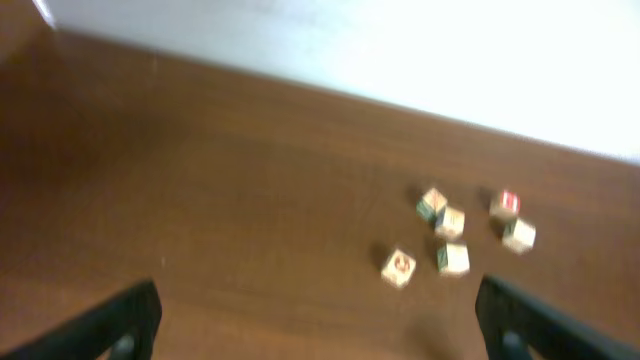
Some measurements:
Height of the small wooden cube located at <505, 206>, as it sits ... 0.032 m
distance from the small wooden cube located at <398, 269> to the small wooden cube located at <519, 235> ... 0.205 m
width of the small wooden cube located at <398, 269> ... 0.036 m
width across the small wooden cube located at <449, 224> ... 0.037 m
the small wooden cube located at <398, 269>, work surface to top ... 0.031 m
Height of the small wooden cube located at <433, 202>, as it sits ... 0.031 m
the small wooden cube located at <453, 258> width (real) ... 0.040 m
